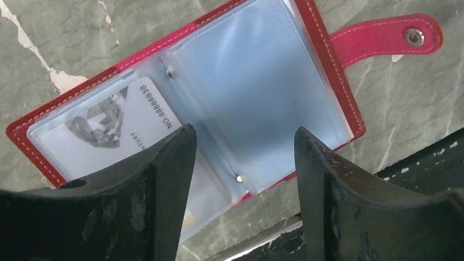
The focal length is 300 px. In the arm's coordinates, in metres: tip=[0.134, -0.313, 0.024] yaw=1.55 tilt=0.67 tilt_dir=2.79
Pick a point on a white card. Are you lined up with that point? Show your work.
White card: pixel (119, 125)
Going straight down, the gripper lands at: (241, 127)
Error right in the picture ≈ -0.059 m
Error up in the picture ≈ 0.005 m
Picture right, in the arm's axes = (cos(yaw), sin(yaw)) = (cos(1.55), sin(1.55)) = (0.021, 1.000)
Picture up, in the arm's axes = (-sin(yaw), cos(yaw)) = (-1.000, 0.021)
Move = error right · picture right + error up · picture up = -0.059 · (0.021, 1.000) + 0.005 · (-1.000, 0.021) = (-0.006, -0.059) m
New position = tip + move = (0.134, -0.313) + (-0.006, -0.059) = (0.128, -0.372) m
Length of the move = √((-0.006)² + (-0.059)²) = 0.059 m
Lined up (within 0.02 m)? 0.059 ≥ 0.02, so no
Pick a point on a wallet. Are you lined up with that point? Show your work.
Wallet: pixel (239, 76)
Going straight down, the gripper lands at: (241, 127)
Error right in the picture ≈ -0.002 m
Error up in the picture ≈ 0.026 m
Picture right, in the arm's axes = (cos(yaw), sin(yaw)) = (cos(1.55), sin(1.55)) = (0.021, 1.000)
Picture up, in the arm's axes = (-sin(yaw), cos(yaw)) = (-1.000, 0.021)
Move = error right · picture right + error up · picture up = -0.002 · (0.021, 1.000) + 0.026 · (-1.000, 0.021) = (-0.026, -0.001) m
New position = tip + move = (0.134, -0.313) + (-0.026, -0.001) = (0.108, -0.314) m
Length of the move = √((-0.026)² + (-0.001)²) = 0.026 m
Lined up (within 0.02 m)? 0.026 ≥ 0.02, so no
